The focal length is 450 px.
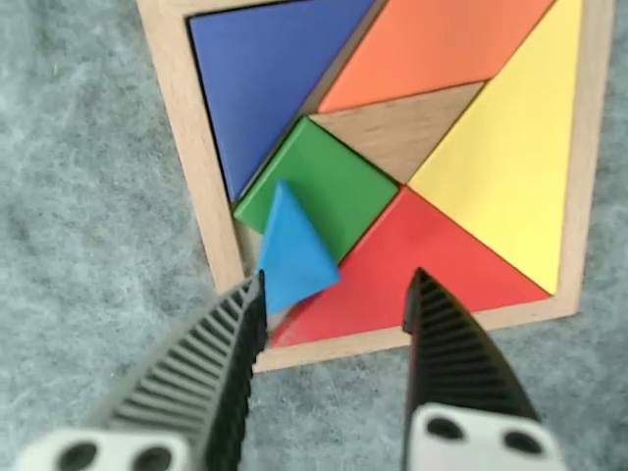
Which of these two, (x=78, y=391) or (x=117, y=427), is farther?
(x=78, y=391)

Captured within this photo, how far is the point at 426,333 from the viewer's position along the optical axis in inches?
3.90

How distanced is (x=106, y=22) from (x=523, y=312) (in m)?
0.148

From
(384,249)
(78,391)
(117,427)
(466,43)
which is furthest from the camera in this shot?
(78,391)

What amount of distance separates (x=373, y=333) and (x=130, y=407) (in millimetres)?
88

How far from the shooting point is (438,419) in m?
0.075

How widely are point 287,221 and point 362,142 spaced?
0.031 meters

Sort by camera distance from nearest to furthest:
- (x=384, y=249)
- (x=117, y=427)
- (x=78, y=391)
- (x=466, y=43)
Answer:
(x=117, y=427) < (x=466, y=43) < (x=384, y=249) < (x=78, y=391)

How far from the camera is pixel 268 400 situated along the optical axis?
0.536ft

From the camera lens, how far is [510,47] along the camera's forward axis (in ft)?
0.382

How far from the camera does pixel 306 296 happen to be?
141 mm

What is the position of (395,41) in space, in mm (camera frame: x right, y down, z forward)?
(24, -49, 116)

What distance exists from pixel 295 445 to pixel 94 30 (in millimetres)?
155

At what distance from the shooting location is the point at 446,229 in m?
0.135

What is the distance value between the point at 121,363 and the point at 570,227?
6.06 inches

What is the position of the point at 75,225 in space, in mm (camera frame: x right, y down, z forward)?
(-70, -1, 137)

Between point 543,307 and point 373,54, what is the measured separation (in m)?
0.096

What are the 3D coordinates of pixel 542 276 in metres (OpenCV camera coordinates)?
(0.076, 0.015, 0.143)

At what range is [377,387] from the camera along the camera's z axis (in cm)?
16.4

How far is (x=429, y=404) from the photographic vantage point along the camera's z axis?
0.081m

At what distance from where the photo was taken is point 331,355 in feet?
0.505

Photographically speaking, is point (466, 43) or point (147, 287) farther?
point (147, 287)

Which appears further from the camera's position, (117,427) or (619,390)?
(619,390)
